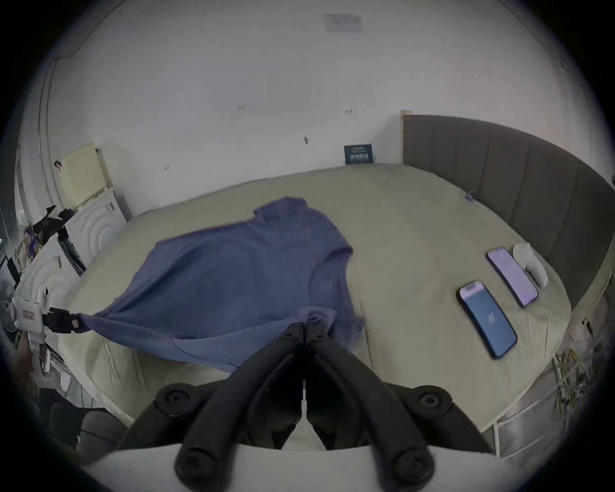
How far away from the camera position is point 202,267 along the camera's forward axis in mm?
392

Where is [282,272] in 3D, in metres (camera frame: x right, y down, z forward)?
(-0.050, 0.052, 0.354)

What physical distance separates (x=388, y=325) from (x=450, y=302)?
123mm

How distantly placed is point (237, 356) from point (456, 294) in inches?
14.30

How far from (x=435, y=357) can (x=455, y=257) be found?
0.736ft

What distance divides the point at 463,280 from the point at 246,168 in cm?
115.4

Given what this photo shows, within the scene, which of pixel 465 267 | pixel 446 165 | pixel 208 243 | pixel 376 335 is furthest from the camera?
pixel 446 165

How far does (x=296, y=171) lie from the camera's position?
105.6cm

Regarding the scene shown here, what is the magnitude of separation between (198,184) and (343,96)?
106.6 cm

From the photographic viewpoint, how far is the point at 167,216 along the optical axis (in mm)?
846

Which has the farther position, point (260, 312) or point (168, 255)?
point (168, 255)

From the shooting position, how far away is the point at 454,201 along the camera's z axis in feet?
1.460

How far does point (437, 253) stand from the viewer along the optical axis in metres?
0.323

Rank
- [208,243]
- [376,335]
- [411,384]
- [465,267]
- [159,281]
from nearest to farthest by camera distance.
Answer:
[411,384] → [376,335] → [465,267] → [159,281] → [208,243]

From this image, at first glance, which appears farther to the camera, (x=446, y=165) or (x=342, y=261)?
(x=446, y=165)

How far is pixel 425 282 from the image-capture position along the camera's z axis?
11.01 inches

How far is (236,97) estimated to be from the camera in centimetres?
76.2

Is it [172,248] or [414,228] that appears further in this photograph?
[172,248]

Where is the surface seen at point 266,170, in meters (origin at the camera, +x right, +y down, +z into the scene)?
(-0.252, -0.466, 1.039)

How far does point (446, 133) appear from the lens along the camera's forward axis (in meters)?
0.498

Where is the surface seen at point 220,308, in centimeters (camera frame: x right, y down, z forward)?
(-15.8, 11.3, 29.5)

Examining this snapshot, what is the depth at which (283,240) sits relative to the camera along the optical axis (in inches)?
17.01

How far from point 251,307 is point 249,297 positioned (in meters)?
0.025
